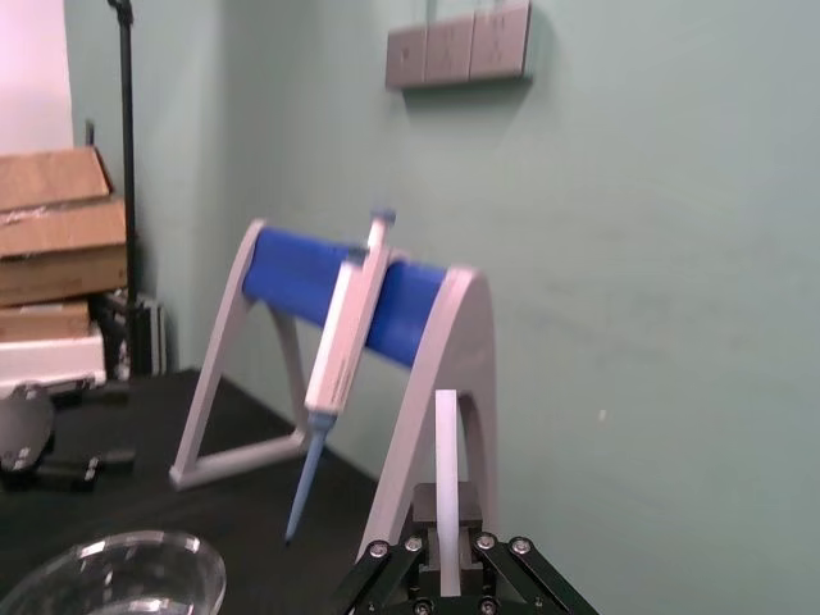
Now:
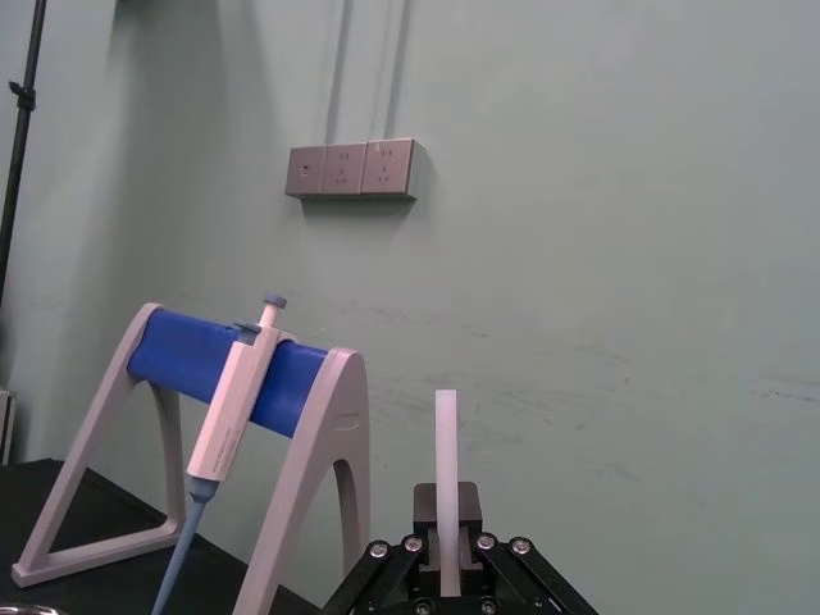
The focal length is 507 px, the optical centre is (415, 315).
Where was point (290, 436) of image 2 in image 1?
[409, 365]
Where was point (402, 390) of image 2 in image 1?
[521, 299]
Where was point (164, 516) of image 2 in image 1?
[293, 426]
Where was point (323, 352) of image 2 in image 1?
[440, 274]
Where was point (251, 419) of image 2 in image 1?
[367, 345]
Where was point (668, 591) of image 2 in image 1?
out of view
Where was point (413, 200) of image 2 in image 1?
[530, 82]
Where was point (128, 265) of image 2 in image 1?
[239, 179]
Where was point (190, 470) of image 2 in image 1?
[308, 399]
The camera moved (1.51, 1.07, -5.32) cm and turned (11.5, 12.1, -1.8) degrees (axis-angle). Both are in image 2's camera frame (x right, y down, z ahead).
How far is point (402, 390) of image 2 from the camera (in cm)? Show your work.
Same point in image 1: (521, 299)
Lens distortion: small
With the camera's turn undone = (521, 299) rotated by (-11.5, -12.1, 1.8) degrees = (412, 403)
Disparity in y = 403 - 390 = 13 px
Pixels from centre = 403 - 315 = 88 px
Depth = (focal length * move down - pixels from centre * move ahead) / disparity = (507 * 1.07 - 88 * (-5.32)) / 13 = (542.49 - (-468.16)) / 13 = 1010.65 / 13 = 77.7 cm
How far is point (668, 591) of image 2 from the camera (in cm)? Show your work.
Same point in image 1: out of view, so can't triangulate
Depth: about 57.1 cm
